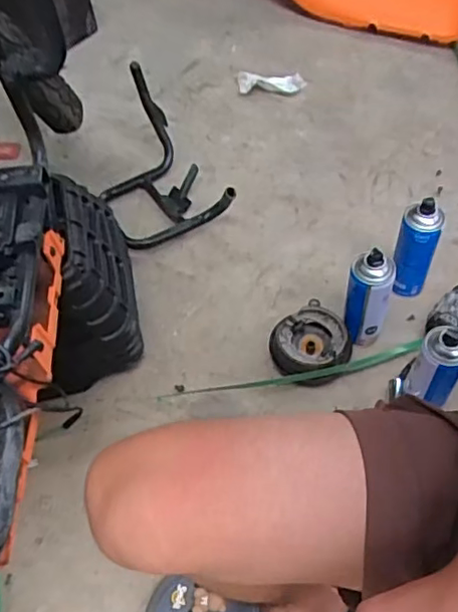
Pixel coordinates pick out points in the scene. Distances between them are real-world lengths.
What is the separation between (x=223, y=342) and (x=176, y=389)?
0.387 feet

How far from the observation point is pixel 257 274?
1.06m

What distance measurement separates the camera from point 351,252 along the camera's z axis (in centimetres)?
107.7

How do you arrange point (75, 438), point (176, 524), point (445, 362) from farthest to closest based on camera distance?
1. point (75, 438)
2. point (445, 362)
3. point (176, 524)

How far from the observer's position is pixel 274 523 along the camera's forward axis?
34.8 centimetres

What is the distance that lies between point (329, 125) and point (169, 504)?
1131 mm

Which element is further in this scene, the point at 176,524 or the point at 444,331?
the point at 444,331

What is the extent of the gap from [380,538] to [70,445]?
60.2cm

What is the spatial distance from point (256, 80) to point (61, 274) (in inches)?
32.17

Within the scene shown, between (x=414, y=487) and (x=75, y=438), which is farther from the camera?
(x=75, y=438)

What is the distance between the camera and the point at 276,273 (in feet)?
3.47

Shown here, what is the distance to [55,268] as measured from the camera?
0.77 m

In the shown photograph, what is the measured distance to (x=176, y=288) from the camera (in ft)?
3.46

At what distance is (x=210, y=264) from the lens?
1.07m

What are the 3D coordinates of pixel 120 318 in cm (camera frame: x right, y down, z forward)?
(-15.4, 2.2, 87.0)

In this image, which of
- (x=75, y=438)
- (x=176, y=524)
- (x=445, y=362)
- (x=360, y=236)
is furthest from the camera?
(x=360, y=236)

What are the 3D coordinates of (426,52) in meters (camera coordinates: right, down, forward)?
(0.473, -0.589, 1.466)

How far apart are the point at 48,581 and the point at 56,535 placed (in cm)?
6.1

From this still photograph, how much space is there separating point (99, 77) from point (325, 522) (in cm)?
132.2

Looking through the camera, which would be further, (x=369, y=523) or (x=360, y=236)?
(x=360, y=236)

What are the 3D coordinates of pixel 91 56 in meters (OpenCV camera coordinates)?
(-0.298, -0.542, 1.474)

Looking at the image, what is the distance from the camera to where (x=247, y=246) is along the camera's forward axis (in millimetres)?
1100

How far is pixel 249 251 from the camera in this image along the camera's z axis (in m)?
1.09
